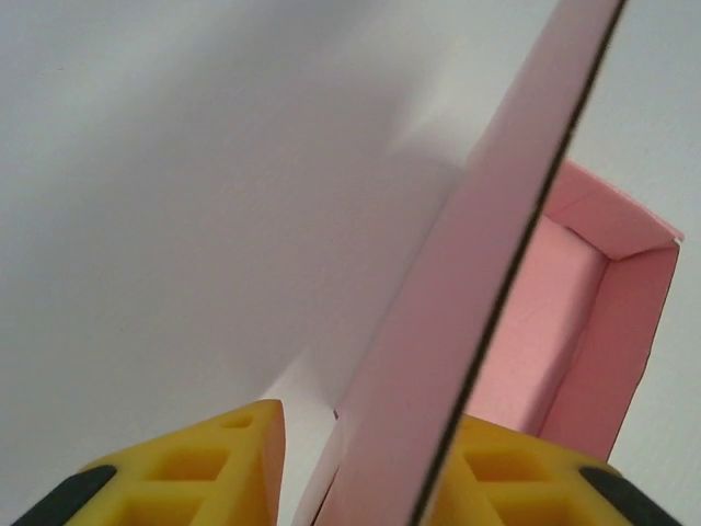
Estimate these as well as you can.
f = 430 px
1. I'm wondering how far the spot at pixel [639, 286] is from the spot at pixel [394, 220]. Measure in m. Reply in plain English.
Roughly 0.129 m.
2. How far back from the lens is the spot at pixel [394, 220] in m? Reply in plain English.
0.239 m or so.
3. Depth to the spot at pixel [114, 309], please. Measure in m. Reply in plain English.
Maybe 0.204 m.
